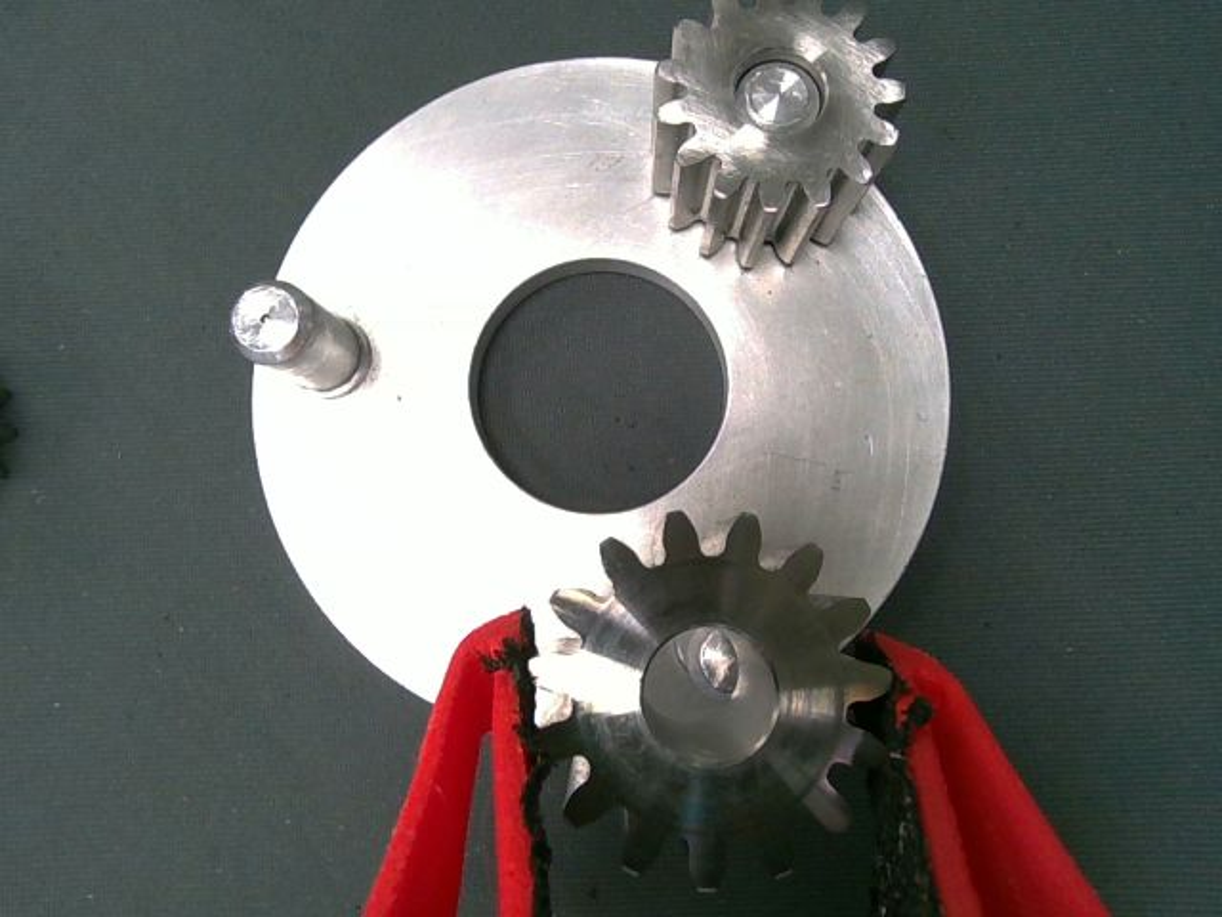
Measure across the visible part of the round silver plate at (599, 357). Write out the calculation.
Actual size ≈ 12.9 cm
Edge pixels: (254, 430), (928, 289)
Size in the image = √((928 − 254)² + (430 − 289)²) = 689 px
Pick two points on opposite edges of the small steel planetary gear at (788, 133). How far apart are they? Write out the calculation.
Actual size ≈ 3.8 cm
Edge pixels: (655, 133), (896, 133)
Size in the image = 896 − 655 = 241 px
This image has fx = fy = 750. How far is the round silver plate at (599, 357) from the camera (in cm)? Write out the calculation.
Depth = focal length × actual size ÷ size in the image = 750 × 12.9 ÷ 689 = 14.0 cm
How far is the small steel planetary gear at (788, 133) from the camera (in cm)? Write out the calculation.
Depth = focal length × actual size ÷ size in the image = 750 × 3.8 ÷ 241 = 11.8 cm
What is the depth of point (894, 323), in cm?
13.8
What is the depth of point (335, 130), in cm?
15.1
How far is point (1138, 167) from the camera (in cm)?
14.8
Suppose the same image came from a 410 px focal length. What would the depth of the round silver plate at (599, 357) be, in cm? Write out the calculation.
Depth = focal length × actual size ÷ size in the image = 410 × 12.9 ÷ 689 = 7.7 cm
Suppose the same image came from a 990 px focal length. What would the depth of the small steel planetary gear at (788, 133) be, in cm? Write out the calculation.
Depth = focal length × actual size ÷ size in the image = 990 × 3.8 ÷ 241 = 15.6 cm
